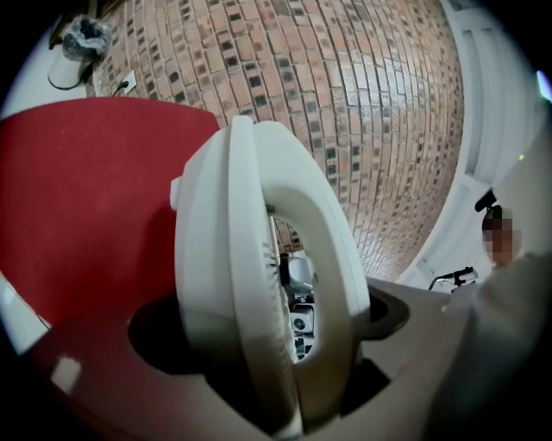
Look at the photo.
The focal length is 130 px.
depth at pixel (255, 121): 42.7 centimeters.
